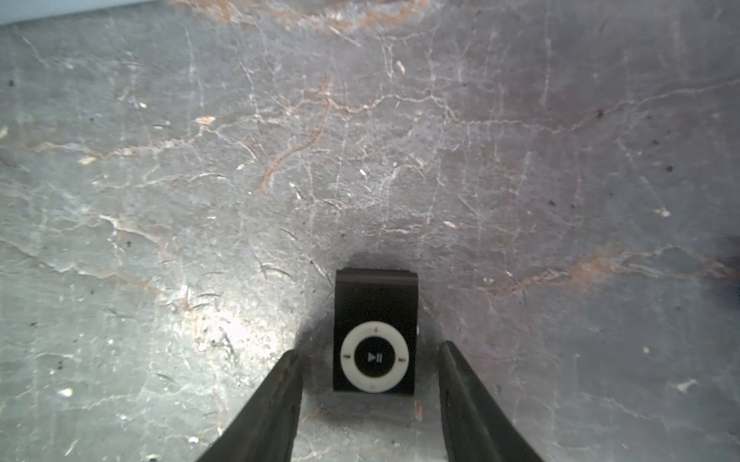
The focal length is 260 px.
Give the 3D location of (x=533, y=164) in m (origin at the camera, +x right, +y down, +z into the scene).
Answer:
(0.061, -0.020, 0.094)

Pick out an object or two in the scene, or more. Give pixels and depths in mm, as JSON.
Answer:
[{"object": "counter", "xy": [239, 160], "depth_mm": 96}]

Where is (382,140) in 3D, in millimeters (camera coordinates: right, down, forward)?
(7, -28, 95)

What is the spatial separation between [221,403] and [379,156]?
10.8 cm

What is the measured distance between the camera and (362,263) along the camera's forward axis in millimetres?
97

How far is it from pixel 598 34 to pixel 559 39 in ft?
0.045

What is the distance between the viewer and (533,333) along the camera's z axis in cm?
9.7

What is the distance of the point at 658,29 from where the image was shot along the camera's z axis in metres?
0.091

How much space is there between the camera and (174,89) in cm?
9.5

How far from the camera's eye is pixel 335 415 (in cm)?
10.0

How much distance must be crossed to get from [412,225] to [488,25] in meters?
0.071

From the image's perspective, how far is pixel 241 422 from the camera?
63 millimetres

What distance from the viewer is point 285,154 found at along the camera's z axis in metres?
0.096

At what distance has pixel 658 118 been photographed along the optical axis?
9.2 centimetres

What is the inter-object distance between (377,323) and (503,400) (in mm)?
59
